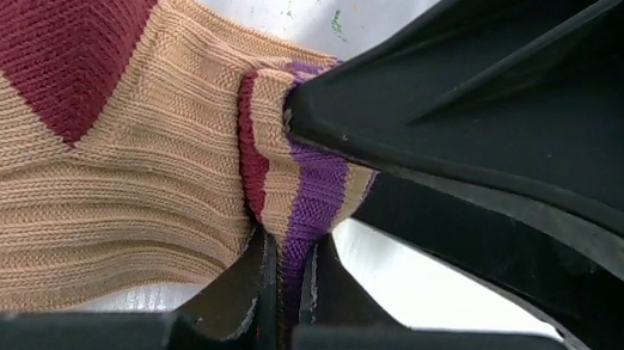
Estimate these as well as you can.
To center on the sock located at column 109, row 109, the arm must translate left.
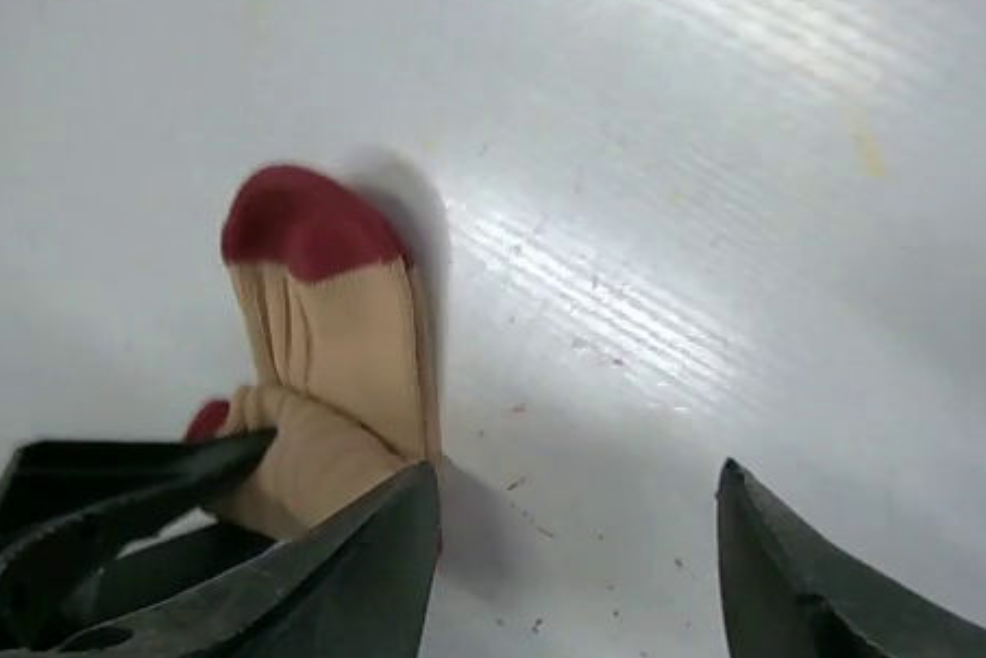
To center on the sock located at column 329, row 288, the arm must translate left.
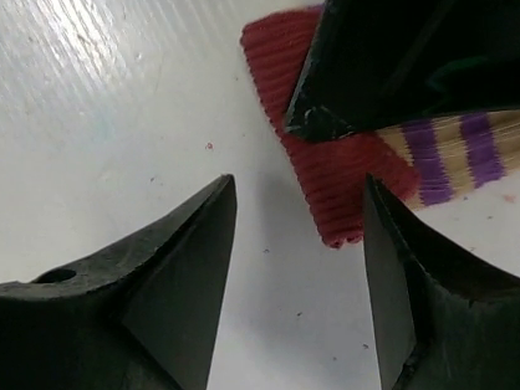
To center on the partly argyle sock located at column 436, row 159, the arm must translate right.
